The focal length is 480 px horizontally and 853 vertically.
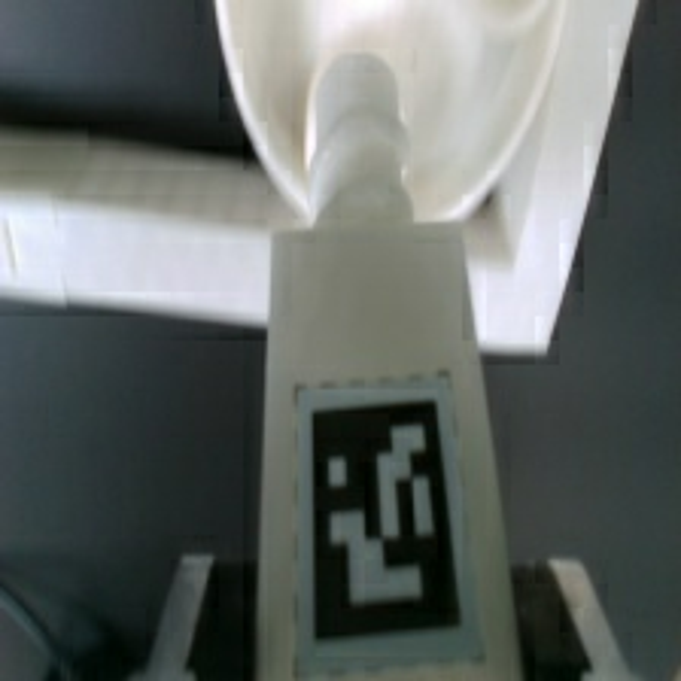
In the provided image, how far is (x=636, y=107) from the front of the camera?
0.18 meters

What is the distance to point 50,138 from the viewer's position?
17.2 centimetres

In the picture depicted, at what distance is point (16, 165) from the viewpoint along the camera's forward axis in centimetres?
16.0

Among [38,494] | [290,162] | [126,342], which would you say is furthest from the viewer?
[38,494]

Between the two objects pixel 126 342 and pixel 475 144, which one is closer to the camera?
pixel 475 144

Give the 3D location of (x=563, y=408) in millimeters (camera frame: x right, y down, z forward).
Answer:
(104, 20, 229)

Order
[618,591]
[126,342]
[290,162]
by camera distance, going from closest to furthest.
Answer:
[290,162] < [126,342] < [618,591]

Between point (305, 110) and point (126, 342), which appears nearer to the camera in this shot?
point (305, 110)

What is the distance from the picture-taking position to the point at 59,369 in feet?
0.68

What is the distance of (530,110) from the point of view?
0.485 feet

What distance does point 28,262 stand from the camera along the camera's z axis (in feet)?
0.51

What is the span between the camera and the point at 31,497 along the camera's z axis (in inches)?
9.06

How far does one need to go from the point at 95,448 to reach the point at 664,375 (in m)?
0.27

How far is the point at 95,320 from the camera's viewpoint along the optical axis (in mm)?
200

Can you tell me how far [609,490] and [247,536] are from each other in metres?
0.19

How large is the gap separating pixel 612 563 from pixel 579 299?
111 mm

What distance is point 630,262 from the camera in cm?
20.5

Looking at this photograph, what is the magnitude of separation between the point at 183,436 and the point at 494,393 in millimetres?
144

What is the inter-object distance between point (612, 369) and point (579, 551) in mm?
70

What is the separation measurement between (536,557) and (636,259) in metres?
0.11

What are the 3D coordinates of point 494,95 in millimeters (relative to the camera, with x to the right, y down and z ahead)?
(49, -44, 159)

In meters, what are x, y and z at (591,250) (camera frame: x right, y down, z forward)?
(0.103, -0.020, 0.202)

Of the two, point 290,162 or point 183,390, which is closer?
point 290,162
